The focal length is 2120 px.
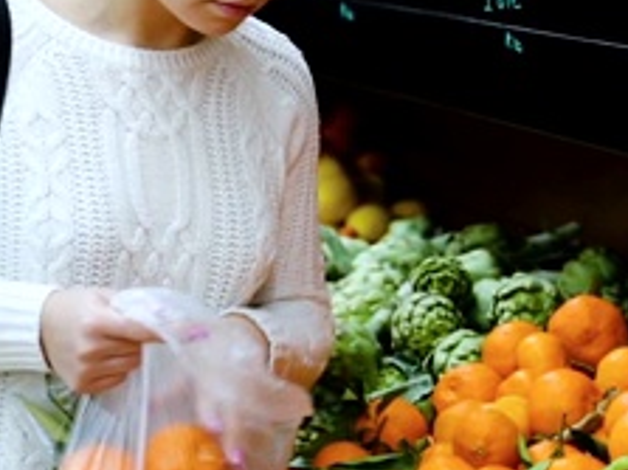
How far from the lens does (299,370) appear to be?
9.26 ft

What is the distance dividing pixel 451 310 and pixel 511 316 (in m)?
0.12

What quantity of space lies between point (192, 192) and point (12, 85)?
0.27 meters

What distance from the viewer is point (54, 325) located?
2.48 metres

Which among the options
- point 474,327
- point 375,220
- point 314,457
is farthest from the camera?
point 375,220

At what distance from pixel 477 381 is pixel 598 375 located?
9.5 inches

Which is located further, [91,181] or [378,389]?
[378,389]

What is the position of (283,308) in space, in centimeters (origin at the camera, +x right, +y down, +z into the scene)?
(-4, 10, 286)

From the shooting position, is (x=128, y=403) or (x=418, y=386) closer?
(x=128, y=403)

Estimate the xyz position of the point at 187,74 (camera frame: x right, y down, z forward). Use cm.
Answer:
(-16, -21, 274)

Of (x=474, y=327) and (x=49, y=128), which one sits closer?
(x=49, y=128)

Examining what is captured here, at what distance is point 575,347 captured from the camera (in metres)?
3.28

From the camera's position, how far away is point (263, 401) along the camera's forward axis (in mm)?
2532

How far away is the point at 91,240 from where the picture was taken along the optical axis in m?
2.63

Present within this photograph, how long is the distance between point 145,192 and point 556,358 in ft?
2.65

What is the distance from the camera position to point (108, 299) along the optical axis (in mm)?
2481

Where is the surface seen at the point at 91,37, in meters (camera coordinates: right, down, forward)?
(-0.28, -0.25, 2.68)

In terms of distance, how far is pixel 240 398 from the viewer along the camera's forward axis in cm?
250

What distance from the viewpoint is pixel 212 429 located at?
249cm

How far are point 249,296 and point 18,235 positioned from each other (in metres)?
0.34

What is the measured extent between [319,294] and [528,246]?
3.95 feet

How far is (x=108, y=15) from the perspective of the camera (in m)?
2.70

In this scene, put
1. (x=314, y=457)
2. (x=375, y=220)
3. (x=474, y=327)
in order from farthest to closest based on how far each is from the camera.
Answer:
(x=375, y=220), (x=474, y=327), (x=314, y=457)
